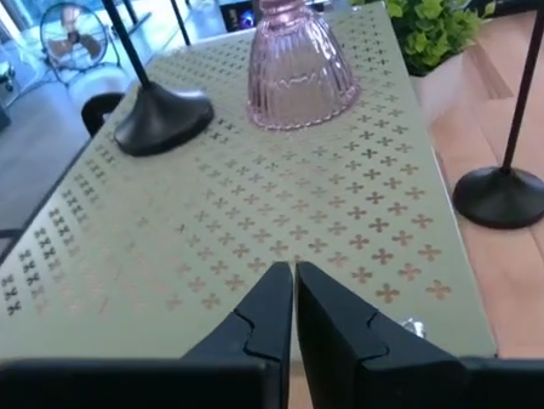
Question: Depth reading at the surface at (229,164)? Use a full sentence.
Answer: Relative to the camera, the surface at (229,164) sits at a depth of 0.218 m.

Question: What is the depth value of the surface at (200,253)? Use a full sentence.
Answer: In camera coordinates, the surface at (200,253) has a depth of 0.170 m.

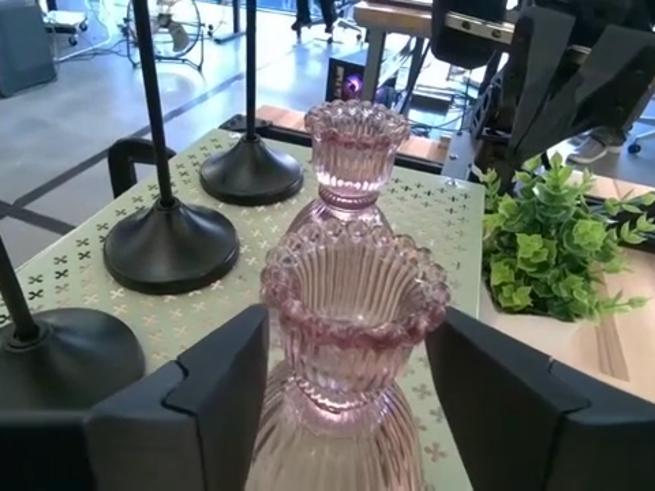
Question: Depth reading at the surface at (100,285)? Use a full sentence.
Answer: Relative to the camera, the surface at (100,285) sits at a depth of 0.209 m.

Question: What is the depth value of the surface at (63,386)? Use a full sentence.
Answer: In camera coordinates, the surface at (63,386) has a depth of 0.154 m.

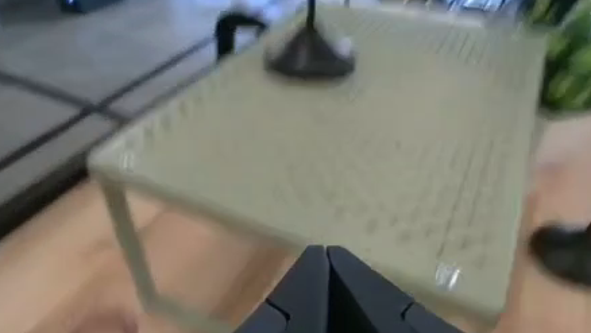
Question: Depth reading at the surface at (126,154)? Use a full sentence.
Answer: Relative to the camera, the surface at (126,154) sits at a depth of 0.246 m.

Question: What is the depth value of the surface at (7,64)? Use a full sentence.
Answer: In camera coordinates, the surface at (7,64) has a depth of 2.617 m.

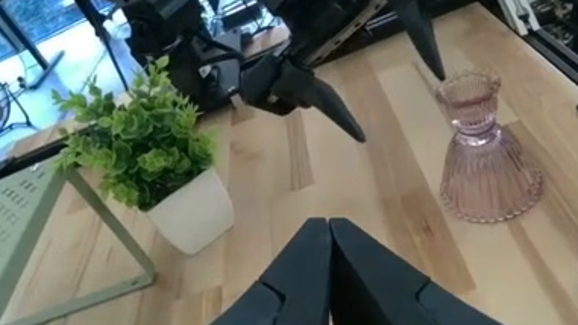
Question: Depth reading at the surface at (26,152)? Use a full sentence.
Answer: Relative to the camera, the surface at (26,152) sits at a depth of 0.784 m.

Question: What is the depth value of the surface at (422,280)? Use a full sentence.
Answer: In camera coordinates, the surface at (422,280) has a depth of 0.076 m.

